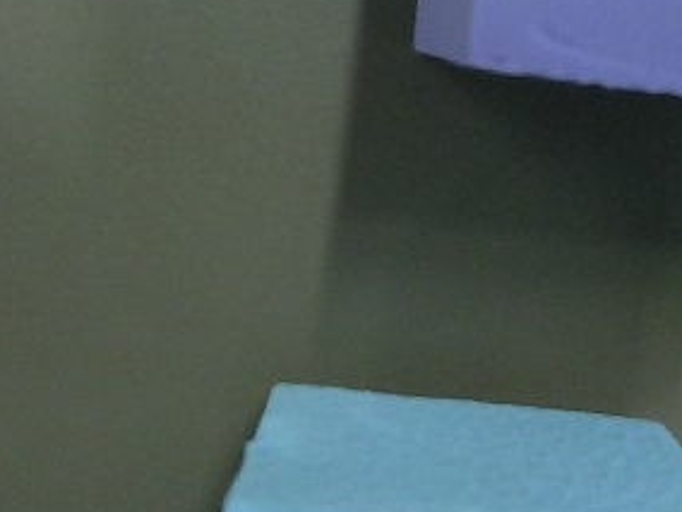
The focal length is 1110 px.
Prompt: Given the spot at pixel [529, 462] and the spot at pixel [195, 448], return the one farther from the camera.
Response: spot at pixel [195, 448]

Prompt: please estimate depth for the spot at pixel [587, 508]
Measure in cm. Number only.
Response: 13.2

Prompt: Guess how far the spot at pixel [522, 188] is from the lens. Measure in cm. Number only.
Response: 18.0

